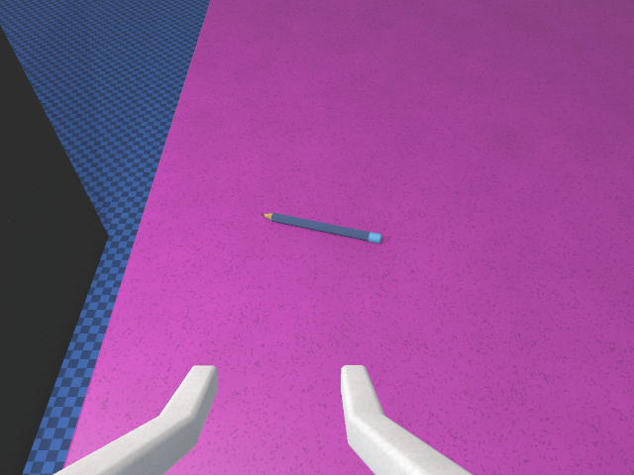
Compare pixel [590, 350] with the pencil at [324, 227]: which one is closer to the camera? Answer in JSON. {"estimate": "pixel [590, 350]"}
Give the depth of pixel [25, 461] relative to the camera. (Unit: mm) Answer in JSON. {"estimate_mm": 824}
How far from pixel [25, 461] is the pencil at [324, 227], in mm? Answer in JSON. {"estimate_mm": 795}
I want to know how far pixel [353, 186] is from the camera. (Unit: mm) Answer in JSON. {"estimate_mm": 419}
Estimate how far pixel [184, 356] lies from pixel [289, 428] in the physical scene. (Unit: mm) Answer in JSON. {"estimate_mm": 86}
